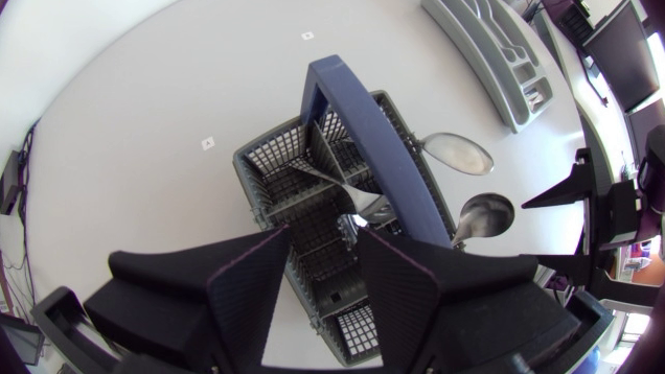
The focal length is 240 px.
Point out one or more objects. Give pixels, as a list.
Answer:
- basket (272, 164)

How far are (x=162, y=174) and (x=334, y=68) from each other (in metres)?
0.30

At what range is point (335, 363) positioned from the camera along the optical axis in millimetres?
279

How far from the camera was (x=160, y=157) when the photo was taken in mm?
281

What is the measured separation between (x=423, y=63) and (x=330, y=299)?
1.272ft

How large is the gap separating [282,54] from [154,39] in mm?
285

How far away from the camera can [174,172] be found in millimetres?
282

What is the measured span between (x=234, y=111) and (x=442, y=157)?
276 mm

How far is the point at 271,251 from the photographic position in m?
0.09

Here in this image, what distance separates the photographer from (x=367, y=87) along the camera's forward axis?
1.087 feet

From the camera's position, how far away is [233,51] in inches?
12.31

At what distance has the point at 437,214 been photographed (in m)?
0.09

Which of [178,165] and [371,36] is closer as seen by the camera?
[178,165]

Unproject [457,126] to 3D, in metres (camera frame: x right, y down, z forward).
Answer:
(0.208, -0.095, 0.344)

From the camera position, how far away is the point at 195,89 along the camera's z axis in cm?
29.8

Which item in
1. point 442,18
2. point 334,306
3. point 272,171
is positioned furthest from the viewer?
point 442,18

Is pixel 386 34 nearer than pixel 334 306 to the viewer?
No

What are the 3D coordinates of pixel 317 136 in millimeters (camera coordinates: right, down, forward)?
(-13, -45, 206)
